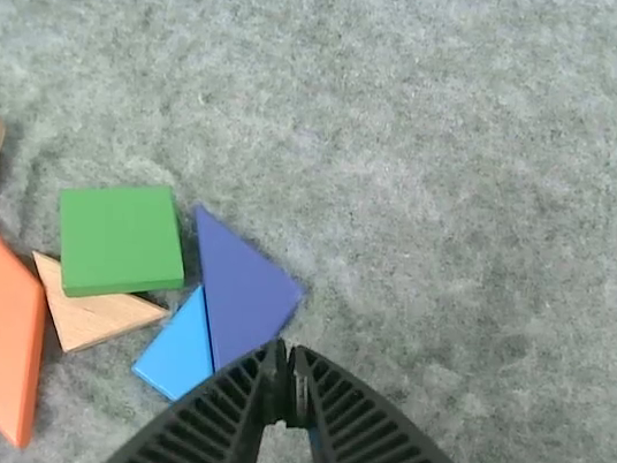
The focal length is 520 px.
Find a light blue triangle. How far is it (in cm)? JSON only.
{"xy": [178, 354], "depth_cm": 16.4}
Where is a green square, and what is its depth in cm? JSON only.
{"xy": [121, 237], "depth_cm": 16.4}
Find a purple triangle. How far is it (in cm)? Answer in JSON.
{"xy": [241, 287], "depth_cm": 17.2}
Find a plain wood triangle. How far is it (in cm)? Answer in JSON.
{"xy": [91, 319], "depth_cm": 16.2}
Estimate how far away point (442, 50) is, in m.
0.222
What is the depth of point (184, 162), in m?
0.187
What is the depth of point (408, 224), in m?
0.198
